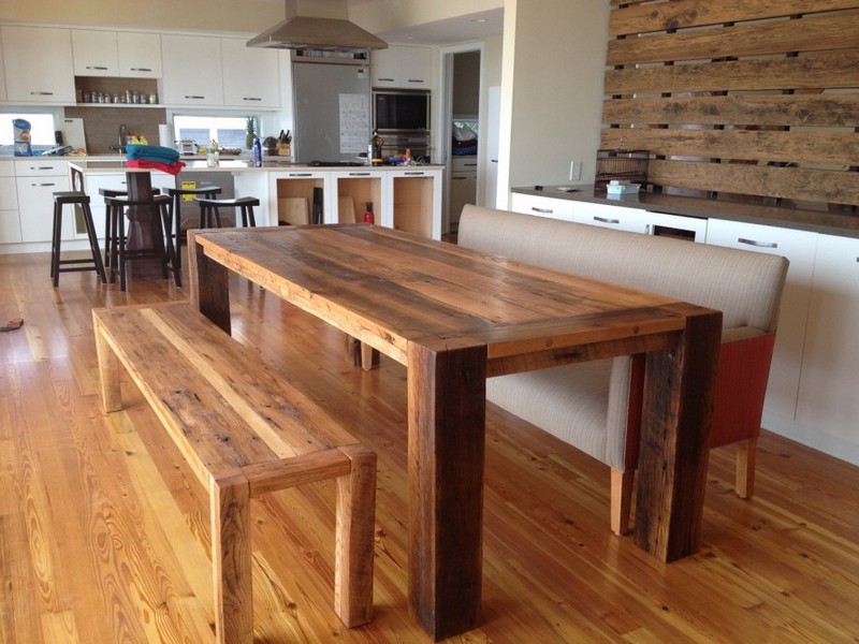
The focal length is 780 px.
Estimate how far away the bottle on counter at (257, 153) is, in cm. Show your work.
Opposite edges: (256, 136), (257, 167)
True size ≈ 25.7 cm
Apparent size = sqrt((257 - 256)^2 + (167 - 136)^2) = 31 px
Distance from the camera = focal length * true size / apparent size = 780 * 25.7 / 31 = 646.6 cm
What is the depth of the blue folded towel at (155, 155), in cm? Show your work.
Opposite edges: (125, 151), (179, 156)
True size ≈ 38.2 cm
Apparent size = sqrt((179 - 125)^2 + (156 - 151)^2) = 54 px
Distance from the camera = focal length * true size / apparent size = 780 * 38.2 / 54 = 551.8 cm
